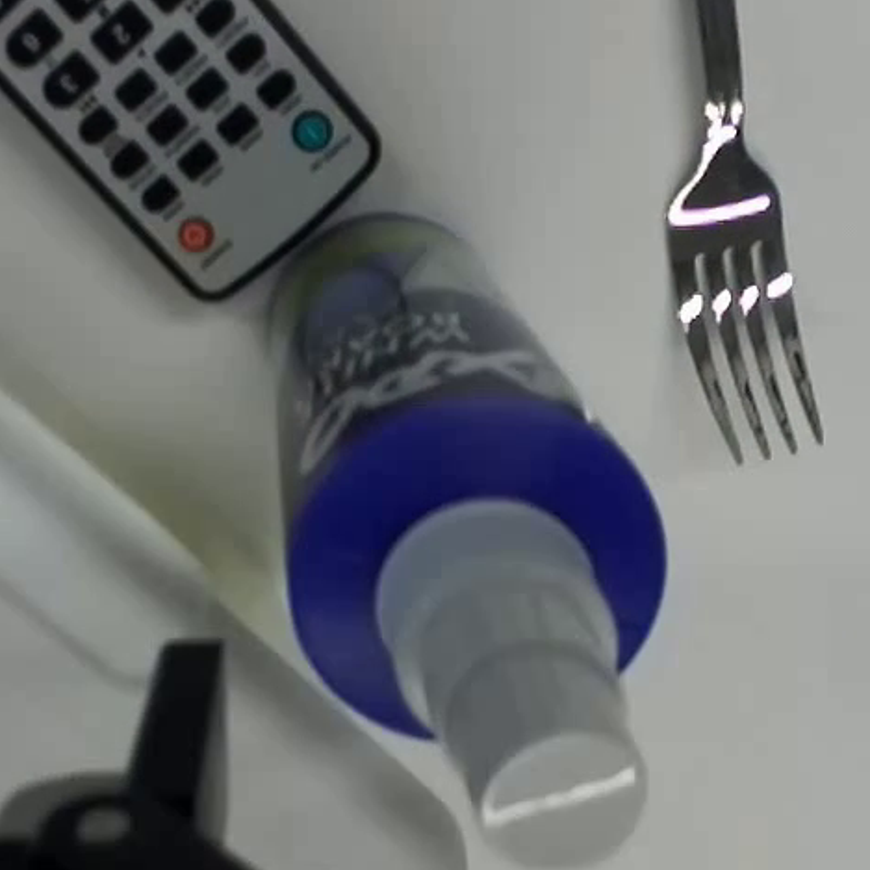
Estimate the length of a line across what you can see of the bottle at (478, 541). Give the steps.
True size: about 5.5 cm
Endpoints: (286, 553), (662, 530)
Size in pixels = sqrt((662 - 286)^2 + (553 - 530)^2) = 377 px
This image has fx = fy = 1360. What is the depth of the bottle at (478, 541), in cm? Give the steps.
Depth = focal length * true size / size in pixels = 1360 * 5.5 / 377 = 19.8 cm
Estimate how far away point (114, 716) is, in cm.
20.7
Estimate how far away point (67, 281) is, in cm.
29.2
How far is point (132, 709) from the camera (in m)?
0.206
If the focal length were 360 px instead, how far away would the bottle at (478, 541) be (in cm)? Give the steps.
Depth = focal length * true size / size in pixels = 360 * 5.5 / 377 = 5.3 cm
